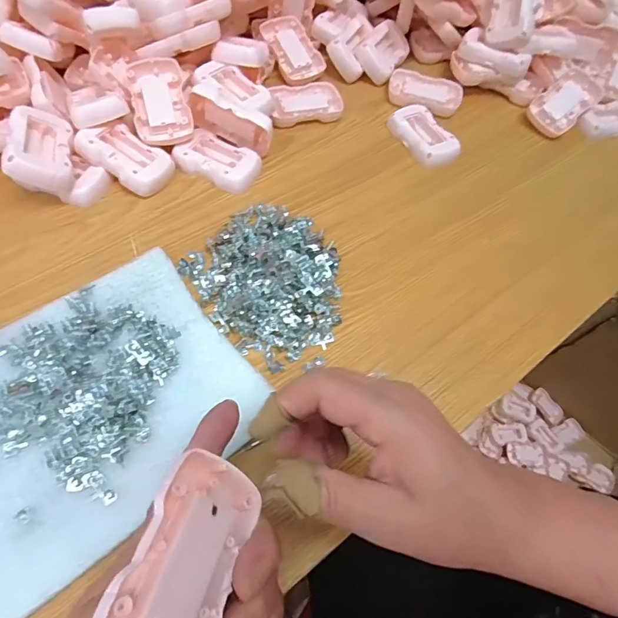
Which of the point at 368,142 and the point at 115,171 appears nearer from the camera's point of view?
the point at 115,171

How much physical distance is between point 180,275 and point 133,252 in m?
0.05

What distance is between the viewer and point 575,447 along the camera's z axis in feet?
3.64

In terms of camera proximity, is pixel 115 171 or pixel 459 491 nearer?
pixel 459 491

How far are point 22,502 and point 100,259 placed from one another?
203mm

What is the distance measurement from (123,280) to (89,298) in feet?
0.10

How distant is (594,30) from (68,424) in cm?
75.7

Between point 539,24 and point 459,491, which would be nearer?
point 459,491

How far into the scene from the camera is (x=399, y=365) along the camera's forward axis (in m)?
0.37

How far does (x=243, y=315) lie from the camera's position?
0.36 m

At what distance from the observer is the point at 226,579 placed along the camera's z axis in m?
0.20

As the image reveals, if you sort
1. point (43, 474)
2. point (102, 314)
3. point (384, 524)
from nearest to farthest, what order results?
point (384, 524) → point (43, 474) → point (102, 314)

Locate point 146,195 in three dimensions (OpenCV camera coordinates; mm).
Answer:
(-157, -110, 422)

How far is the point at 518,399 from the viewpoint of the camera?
1113mm

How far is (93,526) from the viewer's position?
27.9cm

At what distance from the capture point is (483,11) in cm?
55.1

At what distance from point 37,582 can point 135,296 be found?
20.3 centimetres

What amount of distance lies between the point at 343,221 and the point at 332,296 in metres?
0.10

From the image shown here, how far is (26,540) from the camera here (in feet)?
0.89

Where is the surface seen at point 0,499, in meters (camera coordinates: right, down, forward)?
(-0.200, 0.124, 0.283)

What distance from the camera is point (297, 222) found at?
16.35 inches

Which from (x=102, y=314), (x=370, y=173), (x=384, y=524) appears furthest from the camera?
(x=370, y=173)

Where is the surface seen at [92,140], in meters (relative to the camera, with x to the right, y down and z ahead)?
(-0.204, -0.158, 0.409)
